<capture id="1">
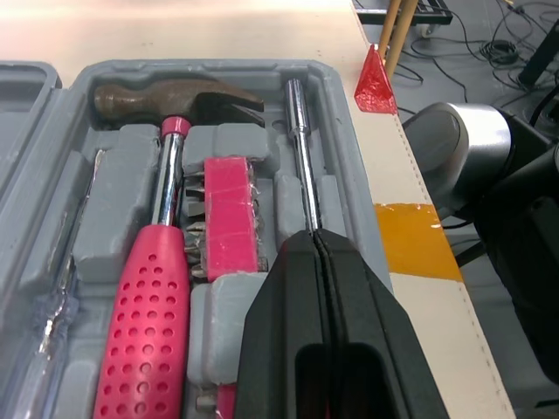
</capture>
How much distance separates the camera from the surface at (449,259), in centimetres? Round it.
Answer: 13
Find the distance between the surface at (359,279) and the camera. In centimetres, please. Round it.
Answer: 7
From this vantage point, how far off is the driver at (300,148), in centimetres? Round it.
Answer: 14
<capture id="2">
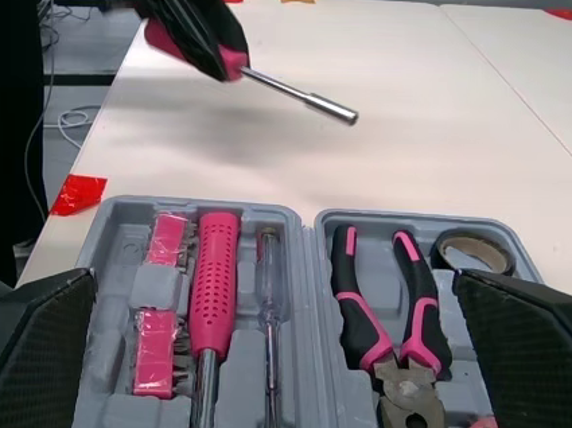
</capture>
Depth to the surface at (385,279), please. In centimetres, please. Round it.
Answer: 29
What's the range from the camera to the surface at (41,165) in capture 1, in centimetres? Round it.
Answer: 13
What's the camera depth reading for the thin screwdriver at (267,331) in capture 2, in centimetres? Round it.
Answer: 25
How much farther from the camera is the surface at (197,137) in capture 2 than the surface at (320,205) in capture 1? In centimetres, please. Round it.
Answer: 28
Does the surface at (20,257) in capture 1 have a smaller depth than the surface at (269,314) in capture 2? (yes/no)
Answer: yes
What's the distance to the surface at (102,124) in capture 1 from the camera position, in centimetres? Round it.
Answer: 15
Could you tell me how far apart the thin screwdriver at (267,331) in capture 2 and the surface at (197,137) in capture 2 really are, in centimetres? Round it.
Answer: 20
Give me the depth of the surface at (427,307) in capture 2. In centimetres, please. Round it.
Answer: 26
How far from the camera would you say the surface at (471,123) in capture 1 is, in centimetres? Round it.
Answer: 27
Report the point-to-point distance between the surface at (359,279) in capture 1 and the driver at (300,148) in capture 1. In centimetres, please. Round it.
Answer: 8
